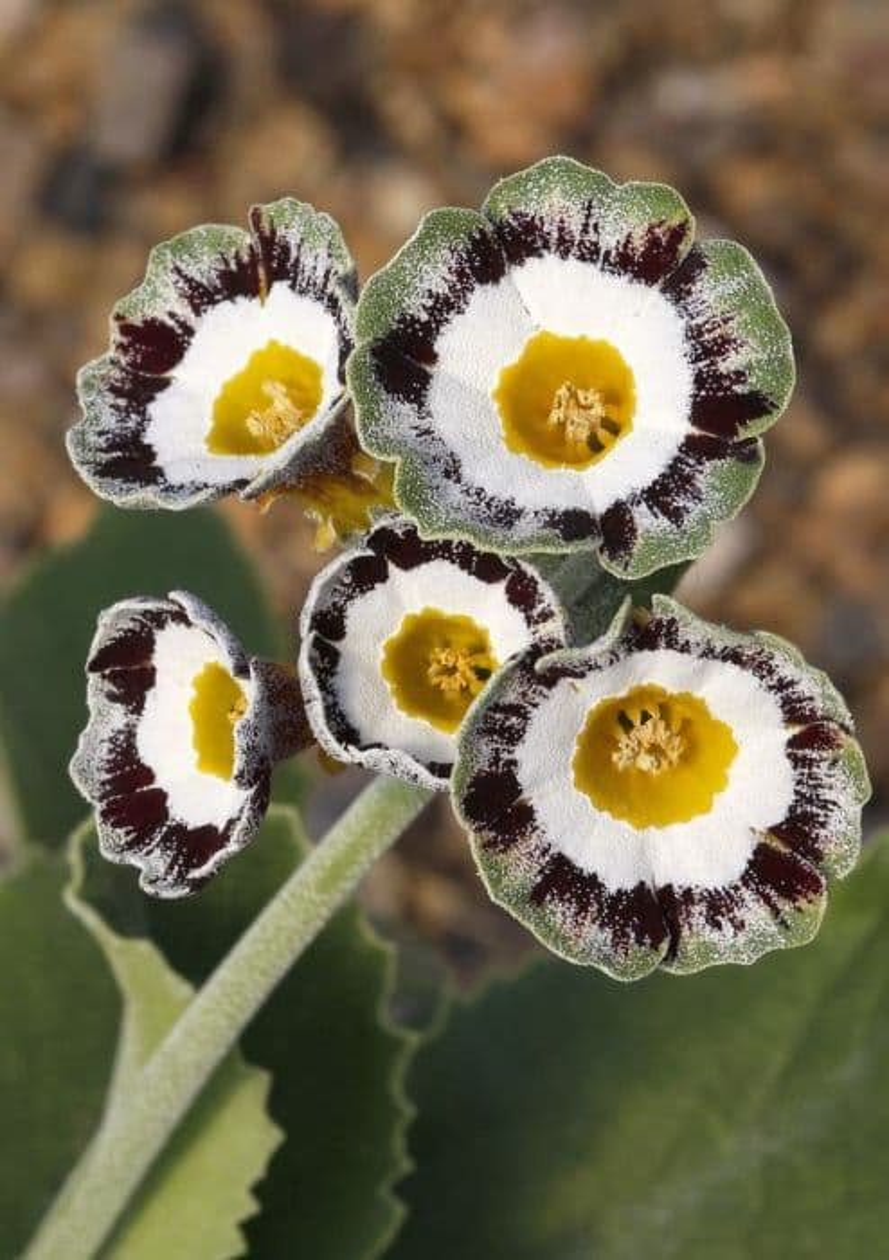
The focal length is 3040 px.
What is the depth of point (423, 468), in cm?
16.4
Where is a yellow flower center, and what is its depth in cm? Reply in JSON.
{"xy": [654, 756], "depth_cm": 17.1}
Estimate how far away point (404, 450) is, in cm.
16.4
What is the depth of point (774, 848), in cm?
17.1
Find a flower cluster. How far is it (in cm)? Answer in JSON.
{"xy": [457, 555], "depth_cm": 16.9}
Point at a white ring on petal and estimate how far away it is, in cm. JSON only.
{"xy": [679, 841], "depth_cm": 17.2}
